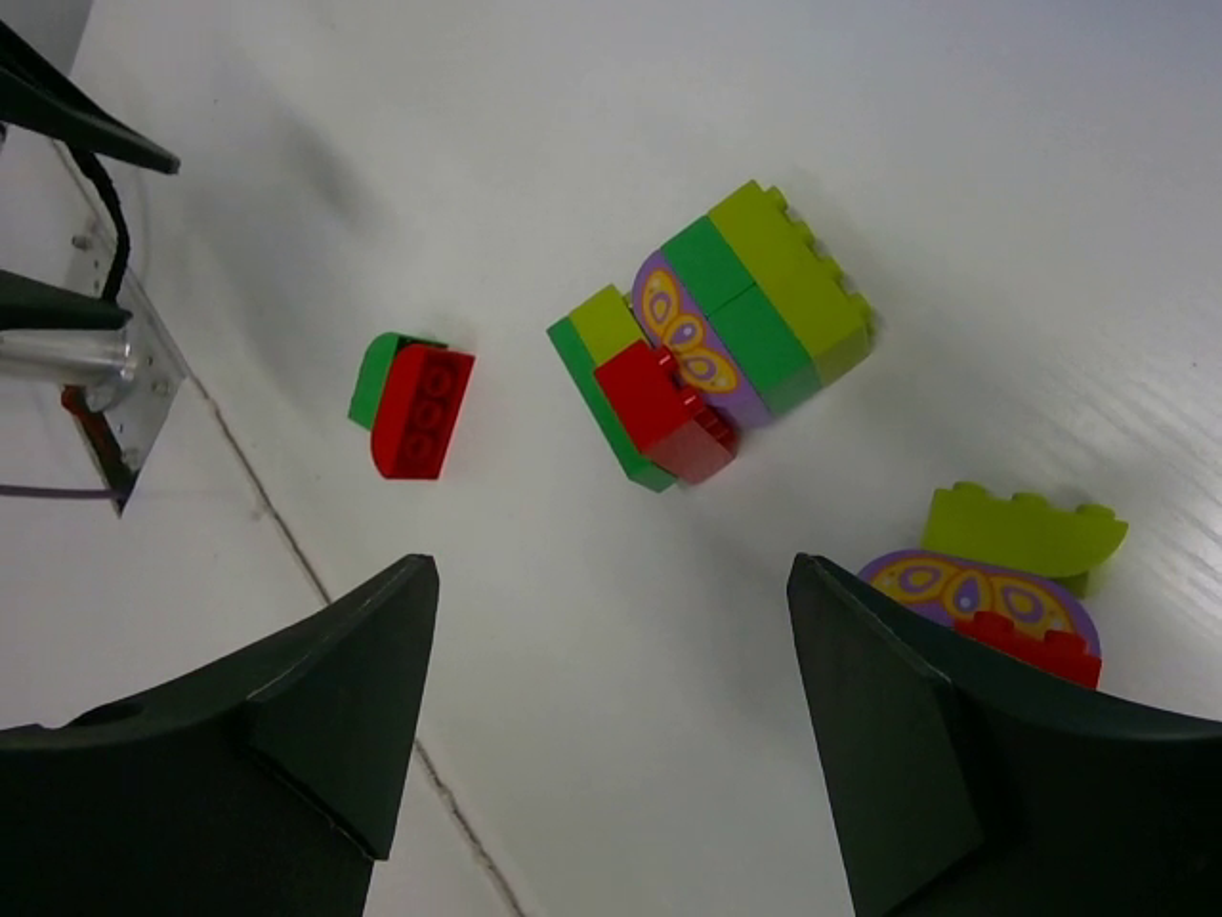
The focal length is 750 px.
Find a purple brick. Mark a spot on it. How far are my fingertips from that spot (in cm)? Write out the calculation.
Where the fingertips would meet: at (610, 577), depth: about 14.9 cm
Purple brick: at (673, 319), depth: about 24.5 cm
Forward = object depth - fingertip depth = 24.5 - 14.9 = 9.6 cm
Right of the fingertips: about 1.8 cm
Down from the fingertips: about -7.0 cm
Distance = sqrt(forward^2 + right^2 + down^2) = sqrt(9.6^2 + 1.8^2 + (-7.0)^2) = 12.0 cm
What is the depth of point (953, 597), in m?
0.20
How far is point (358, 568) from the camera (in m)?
0.39
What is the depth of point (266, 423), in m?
0.44
